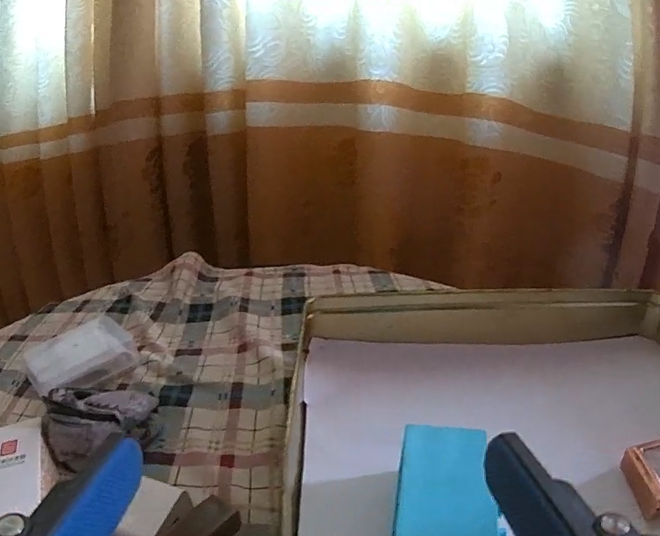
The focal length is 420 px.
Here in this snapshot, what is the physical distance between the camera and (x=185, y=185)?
24.64 inches

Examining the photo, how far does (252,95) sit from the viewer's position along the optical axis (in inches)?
20.45

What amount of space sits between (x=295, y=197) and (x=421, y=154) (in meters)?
0.185

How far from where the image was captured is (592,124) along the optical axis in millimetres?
438

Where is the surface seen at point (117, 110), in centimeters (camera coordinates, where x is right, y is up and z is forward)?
(-32.5, 25.6, 55.6)

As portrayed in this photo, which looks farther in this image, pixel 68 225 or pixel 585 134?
pixel 68 225

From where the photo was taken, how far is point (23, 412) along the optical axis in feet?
0.673

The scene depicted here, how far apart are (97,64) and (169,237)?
0.345 m

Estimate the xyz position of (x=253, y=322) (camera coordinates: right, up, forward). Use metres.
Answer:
(-0.059, -0.042, 0.316)

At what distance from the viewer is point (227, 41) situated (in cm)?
51.9

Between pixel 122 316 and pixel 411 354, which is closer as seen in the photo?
pixel 411 354

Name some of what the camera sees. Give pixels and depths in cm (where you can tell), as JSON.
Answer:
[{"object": "turquoise block", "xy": [436, 503], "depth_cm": 13.0}, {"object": "white box", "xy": [8, 475], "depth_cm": 13.6}, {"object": "clear plastic box", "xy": [83, 360]}, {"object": "gold metal tray", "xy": [460, 306], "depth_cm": 26.9}]

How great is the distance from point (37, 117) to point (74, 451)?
2.581 feet

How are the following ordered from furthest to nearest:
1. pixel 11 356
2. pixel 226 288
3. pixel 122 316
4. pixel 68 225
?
pixel 68 225 > pixel 226 288 > pixel 122 316 > pixel 11 356

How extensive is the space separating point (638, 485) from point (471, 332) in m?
0.154

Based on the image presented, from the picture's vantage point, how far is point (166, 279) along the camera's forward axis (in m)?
0.365

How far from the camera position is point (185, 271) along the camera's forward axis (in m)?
0.362

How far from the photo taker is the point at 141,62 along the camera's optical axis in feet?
1.750
